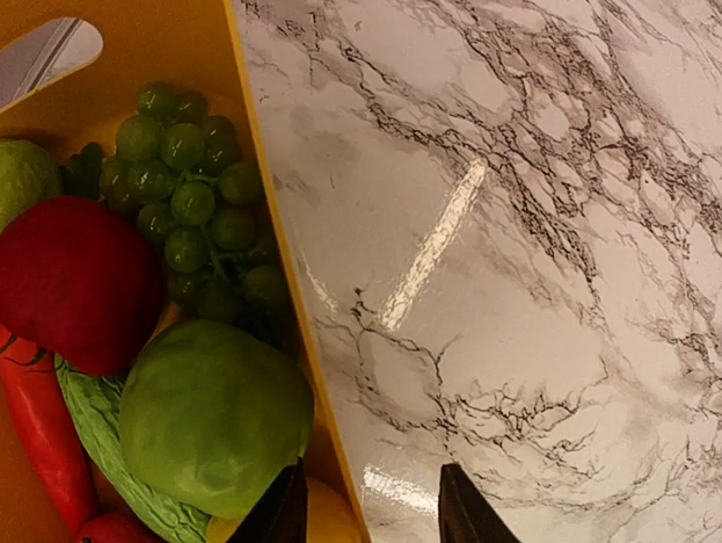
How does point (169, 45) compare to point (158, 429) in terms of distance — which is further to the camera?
point (169, 45)

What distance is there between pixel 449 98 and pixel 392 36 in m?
0.048

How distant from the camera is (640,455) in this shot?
20.0cm

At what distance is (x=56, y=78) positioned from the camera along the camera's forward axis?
121mm

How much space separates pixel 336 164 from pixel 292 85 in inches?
1.99

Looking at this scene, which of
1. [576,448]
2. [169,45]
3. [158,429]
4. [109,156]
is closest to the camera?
[158,429]

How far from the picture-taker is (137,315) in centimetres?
13.6

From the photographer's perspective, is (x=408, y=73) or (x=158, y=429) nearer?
(x=158, y=429)

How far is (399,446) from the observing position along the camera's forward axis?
191mm

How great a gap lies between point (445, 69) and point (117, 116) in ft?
0.589

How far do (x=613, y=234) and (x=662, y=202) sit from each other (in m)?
0.052

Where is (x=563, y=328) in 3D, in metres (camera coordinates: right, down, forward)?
(0.112, 0.031, 0.196)

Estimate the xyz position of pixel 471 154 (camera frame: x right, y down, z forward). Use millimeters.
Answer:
(57, -61, 193)

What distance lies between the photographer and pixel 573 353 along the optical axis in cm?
19.6

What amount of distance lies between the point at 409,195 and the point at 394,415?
0.112 m

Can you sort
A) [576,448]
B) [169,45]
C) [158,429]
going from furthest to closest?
[576,448] > [169,45] > [158,429]

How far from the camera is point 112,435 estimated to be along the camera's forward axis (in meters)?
0.140

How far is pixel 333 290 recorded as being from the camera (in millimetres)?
189

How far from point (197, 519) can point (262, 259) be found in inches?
5.03

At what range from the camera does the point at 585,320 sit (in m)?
0.196

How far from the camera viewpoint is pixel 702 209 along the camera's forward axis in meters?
0.202

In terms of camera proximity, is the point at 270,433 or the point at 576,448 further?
the point at 576,448

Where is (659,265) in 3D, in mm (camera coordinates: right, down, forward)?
(191, -5, 199)
